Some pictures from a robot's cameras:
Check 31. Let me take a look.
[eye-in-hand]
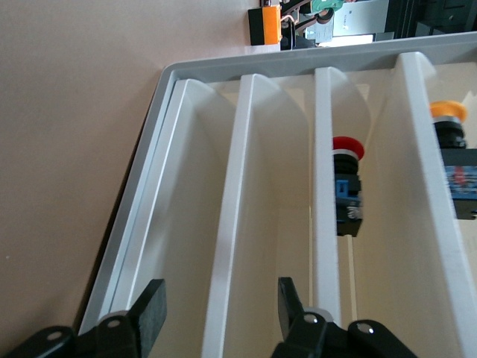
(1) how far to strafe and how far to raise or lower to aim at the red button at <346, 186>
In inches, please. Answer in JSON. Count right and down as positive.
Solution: {"right_in": 3.5, "down_in": -2.1}
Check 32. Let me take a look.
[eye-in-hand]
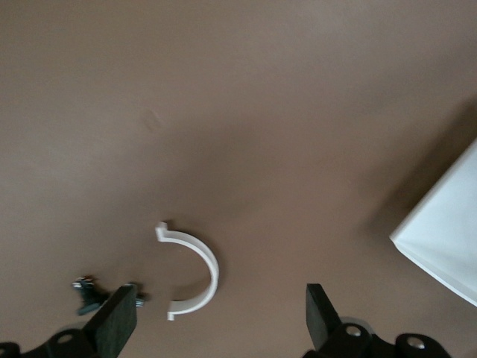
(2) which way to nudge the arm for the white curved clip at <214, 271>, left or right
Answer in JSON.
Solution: {"result": "left"}
